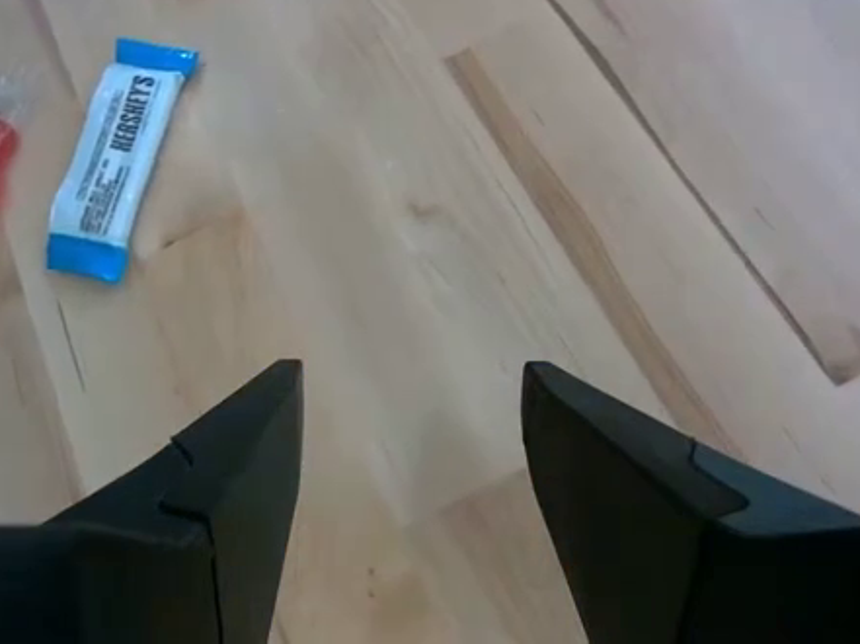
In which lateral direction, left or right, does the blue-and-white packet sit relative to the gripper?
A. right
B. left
B
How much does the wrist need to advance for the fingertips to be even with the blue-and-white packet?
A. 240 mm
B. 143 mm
B
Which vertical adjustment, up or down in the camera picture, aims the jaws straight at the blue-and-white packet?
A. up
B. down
A
